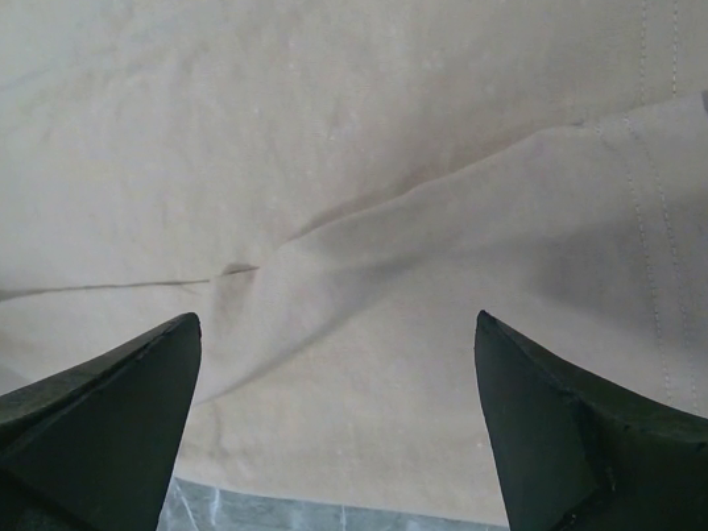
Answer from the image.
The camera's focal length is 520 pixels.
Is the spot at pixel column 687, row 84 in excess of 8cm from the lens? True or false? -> True
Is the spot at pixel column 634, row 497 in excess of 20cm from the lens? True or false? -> False
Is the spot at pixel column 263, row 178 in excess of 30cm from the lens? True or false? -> False
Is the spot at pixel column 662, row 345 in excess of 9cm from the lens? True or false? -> True
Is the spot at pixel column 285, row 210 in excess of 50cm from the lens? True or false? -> False
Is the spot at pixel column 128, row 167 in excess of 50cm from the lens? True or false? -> False
